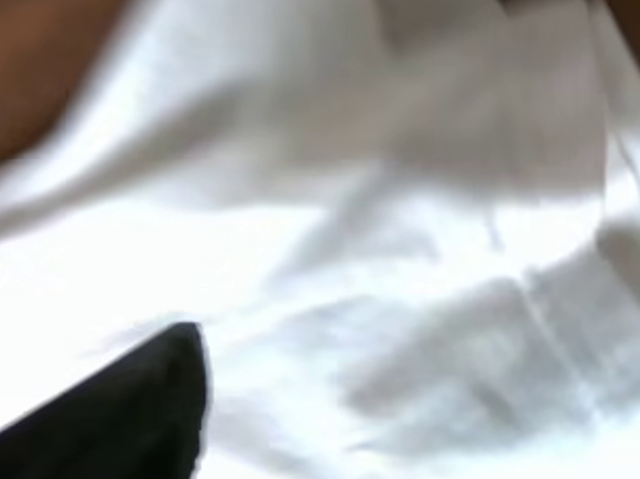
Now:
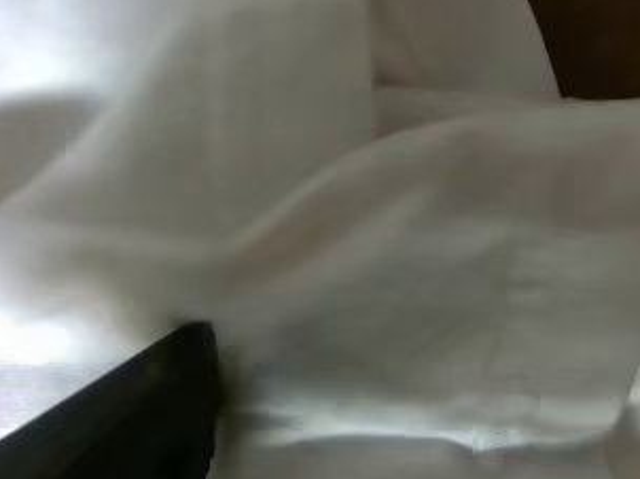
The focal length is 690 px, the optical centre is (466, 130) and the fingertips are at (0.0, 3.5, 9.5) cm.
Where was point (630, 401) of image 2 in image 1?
[606, 209]
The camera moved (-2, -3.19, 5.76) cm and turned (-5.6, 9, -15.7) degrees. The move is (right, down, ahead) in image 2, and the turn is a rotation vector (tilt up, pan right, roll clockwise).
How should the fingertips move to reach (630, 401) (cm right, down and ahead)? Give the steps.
In image 1: (606, 209)
Lens distortion: small
Corrected for the turn = (606, 209) rotated by (5.6, -9, 15.7) degrees = (480, 161)
Parallax in y = 161 - 401 = -240 px
Pixels from centre = 161 - 130 = 31 px
Depth = (focal length * move down - pixels from centre * move ahead) / parallax = (690 * (-3.19) - 31 * 5.76) / (-240) = (-2201.1 - 178.56) / (-240) = -2379.66 / (-240) = 9.9 cm
Right of the camera = (x - centre x) * depth / focal length = (630 - 466) * 9.9 / 690 = 2.4 cm
Down from the camera = (y - centre y) * depth / focal length = (401 - 130) * 9.9 / 690 = 3.9 cm
From the fingertips = (right, down, depth) - fingertips = (2.4, 3.9, 9.9) - (0.0, 3.5, 9.5) = (2.4, 0.4, 0.4) cm
Would closing now pinch that exact spot? maybe
